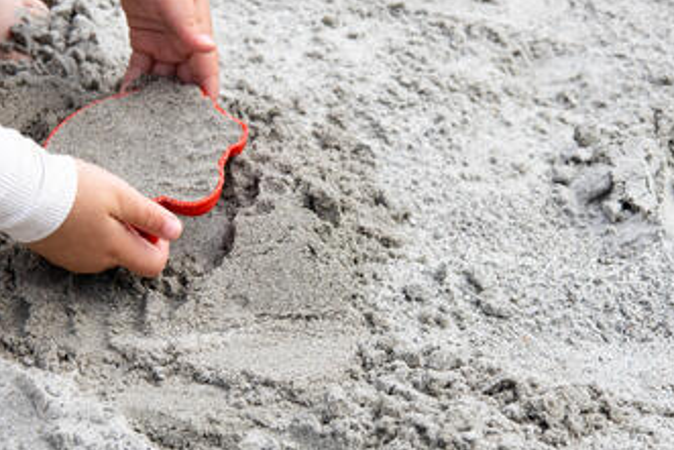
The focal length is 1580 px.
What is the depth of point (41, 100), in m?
0.905
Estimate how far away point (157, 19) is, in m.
0.890
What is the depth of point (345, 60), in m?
0.957
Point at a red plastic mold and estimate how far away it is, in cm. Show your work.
Location: (172, 200)
Opposite edges: (70, 115), (225, 180)
Span in pixels = √((225 - 70)² + (180 - 115)²) = 168 px
Actual span ≈ 8.8 cm
Depth = focal length × actual span / span in pixels = 1580 × 8.8 / 168 = 82.8 cm
